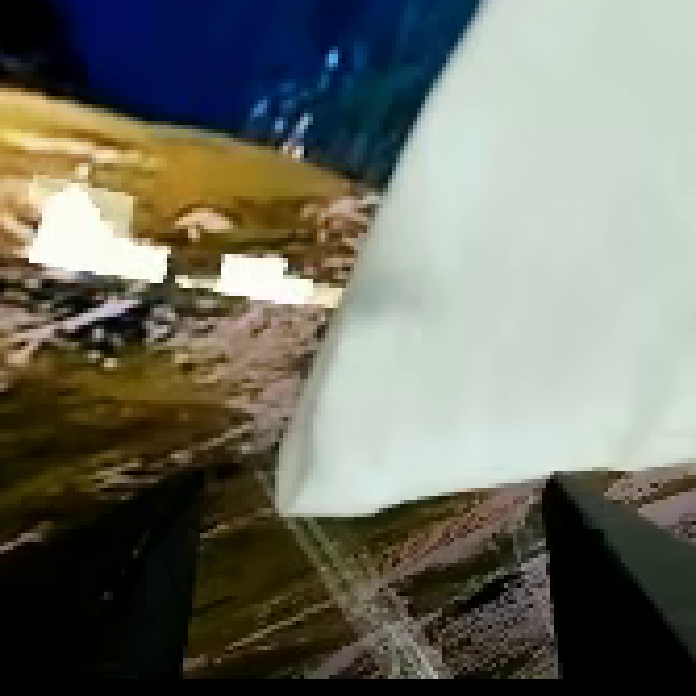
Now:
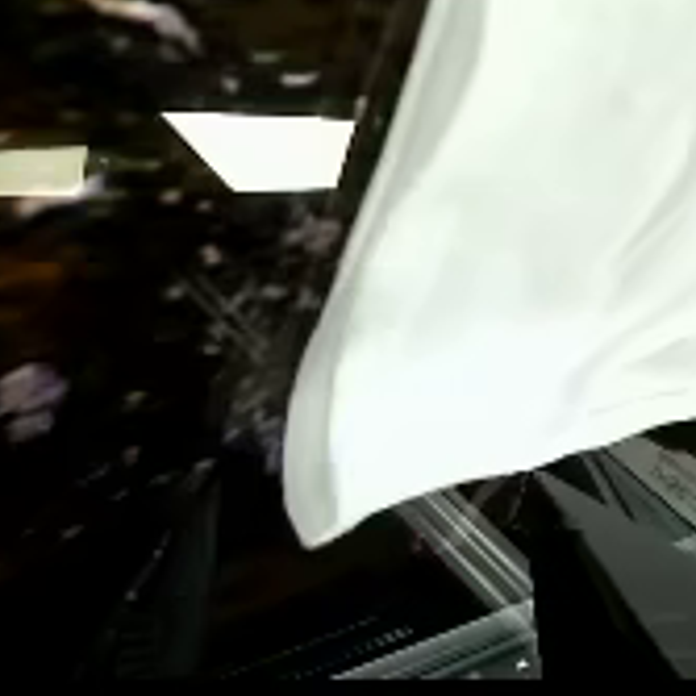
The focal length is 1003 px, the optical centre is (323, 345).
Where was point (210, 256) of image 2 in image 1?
moved
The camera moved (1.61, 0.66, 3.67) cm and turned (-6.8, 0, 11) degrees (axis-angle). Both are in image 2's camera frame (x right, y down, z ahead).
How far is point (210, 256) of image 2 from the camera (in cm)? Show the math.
Match in image 1: it moved, so can't triangulate
Depth ≈ 17.4 cm
